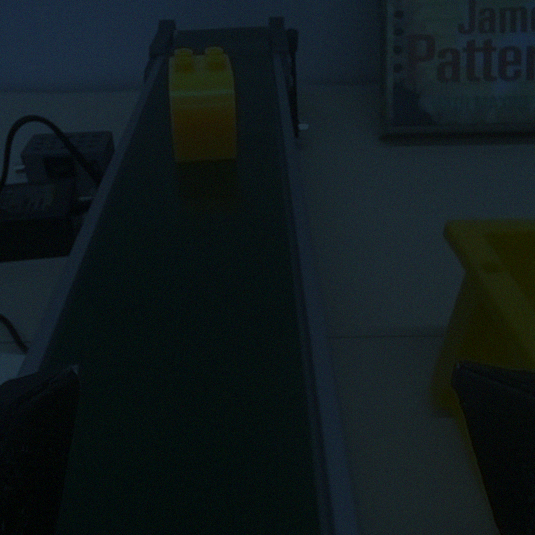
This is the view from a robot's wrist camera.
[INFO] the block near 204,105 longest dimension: 2.2 inches
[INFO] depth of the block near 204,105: 10.4 inches
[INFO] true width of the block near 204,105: 1.3 inches
